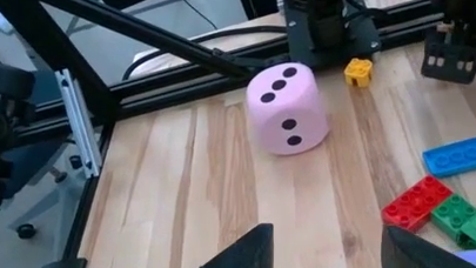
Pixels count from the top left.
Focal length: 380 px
### Can you estimate how wide the pink die actually is?
(A) 0.080 m
(B) 0.124 m
(A)

